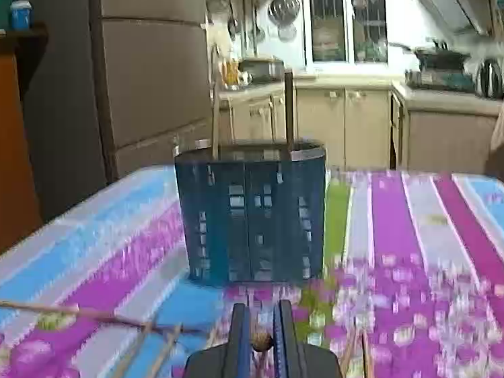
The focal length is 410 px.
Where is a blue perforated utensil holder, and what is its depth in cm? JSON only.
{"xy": [253, 215], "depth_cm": 40.0}
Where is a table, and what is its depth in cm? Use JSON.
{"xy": [494, 278], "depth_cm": 41.1}
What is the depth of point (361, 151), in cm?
325.1
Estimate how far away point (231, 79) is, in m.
3.07
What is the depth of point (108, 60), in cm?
95.4
